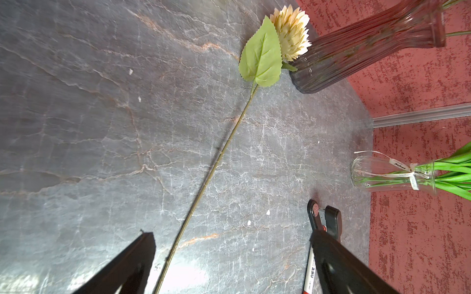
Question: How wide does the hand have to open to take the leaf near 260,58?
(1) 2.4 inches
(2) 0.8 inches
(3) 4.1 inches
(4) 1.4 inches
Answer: (1)

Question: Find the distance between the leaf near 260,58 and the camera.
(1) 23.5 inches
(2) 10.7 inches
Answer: (2)

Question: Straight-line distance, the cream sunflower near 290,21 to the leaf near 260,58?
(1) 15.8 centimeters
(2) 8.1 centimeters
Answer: (2)

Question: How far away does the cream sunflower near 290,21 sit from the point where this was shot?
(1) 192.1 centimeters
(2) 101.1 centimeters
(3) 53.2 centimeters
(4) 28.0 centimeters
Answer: (4)

